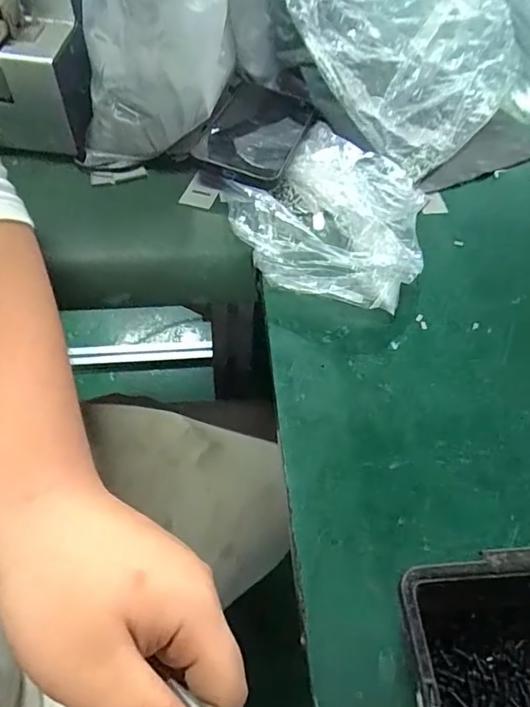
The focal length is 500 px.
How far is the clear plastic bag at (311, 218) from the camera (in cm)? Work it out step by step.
Endpoints: (223, 199), (425, 199)
Actual size ≈ 15.5 cm
Size in pixels = 425 − 223 = 202 px
Depth = focal length × actual size / size in pixels = 500 × 15.5 / 202 = 38.4 cm
